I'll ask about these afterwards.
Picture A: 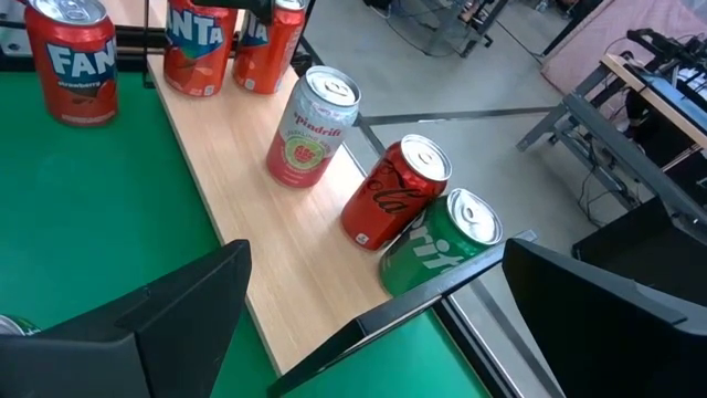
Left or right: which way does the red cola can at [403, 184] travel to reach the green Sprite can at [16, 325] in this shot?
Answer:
Left.
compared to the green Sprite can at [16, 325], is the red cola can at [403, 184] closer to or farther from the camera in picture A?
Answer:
Farther.
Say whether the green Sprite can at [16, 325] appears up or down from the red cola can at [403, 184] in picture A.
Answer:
Down.
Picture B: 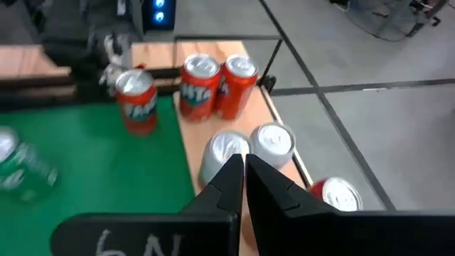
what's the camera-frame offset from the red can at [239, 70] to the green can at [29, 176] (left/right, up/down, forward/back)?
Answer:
Left: 288 mm, then down: 160 mm, then back: 68 mm.
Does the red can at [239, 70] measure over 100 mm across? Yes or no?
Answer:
No.
